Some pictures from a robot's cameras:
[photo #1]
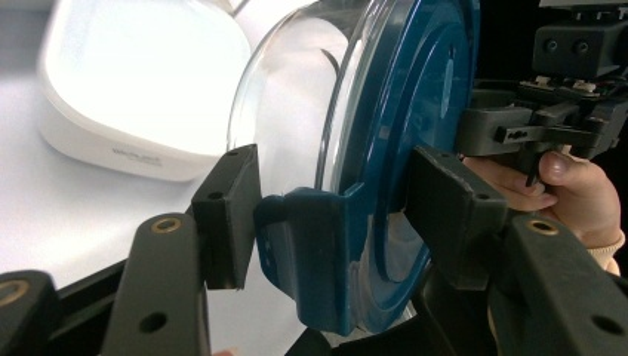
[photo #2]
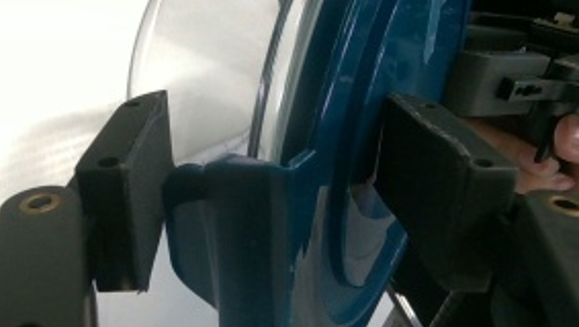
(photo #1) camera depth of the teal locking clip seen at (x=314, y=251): 89 millimetres
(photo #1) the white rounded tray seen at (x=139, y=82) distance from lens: 174 millimetres
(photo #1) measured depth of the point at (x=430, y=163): 98 millimetres
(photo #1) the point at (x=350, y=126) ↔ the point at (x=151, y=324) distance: 64 millimetres
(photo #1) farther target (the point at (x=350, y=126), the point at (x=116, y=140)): the point at (x=116, y=140)
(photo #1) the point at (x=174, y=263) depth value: 64 millimetres
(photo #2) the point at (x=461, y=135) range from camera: 90 millimetres
